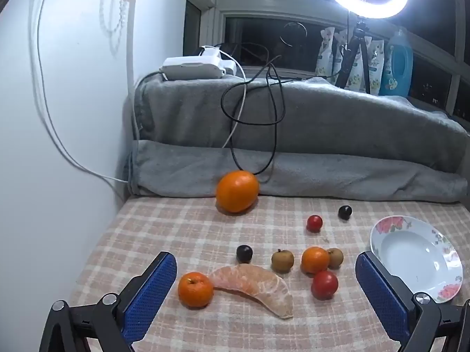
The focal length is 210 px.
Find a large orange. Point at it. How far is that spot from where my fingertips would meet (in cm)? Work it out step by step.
Where the fingertips would meet: pixel (265, 245), depth ≈ 13.1 cm
Large orange: pixel (238, 187), depth ≈ 33.4 cm
Forward = object depth - fingertip depth = 33.4 - 13.1 = 20.3 cm
Right of the fingertips ≈ -4.3 cm
Down from the fingertips ≈ -4.0 cm
Straight-line distance = sqrt(forward^2 + right^2 + down^2) = sqrt(20.3^2 + (-4.3)^2 + (-4.0)^2) = 21.1 cm
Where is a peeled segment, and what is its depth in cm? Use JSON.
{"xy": [257, 282], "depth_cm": 22.5}
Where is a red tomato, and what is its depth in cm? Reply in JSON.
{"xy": [325, 282], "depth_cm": 22.4}
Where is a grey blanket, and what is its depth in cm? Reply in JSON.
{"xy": [344, 144], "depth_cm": 40.9}
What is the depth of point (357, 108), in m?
0.366
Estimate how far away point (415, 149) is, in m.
0.407
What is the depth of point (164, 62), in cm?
34.2
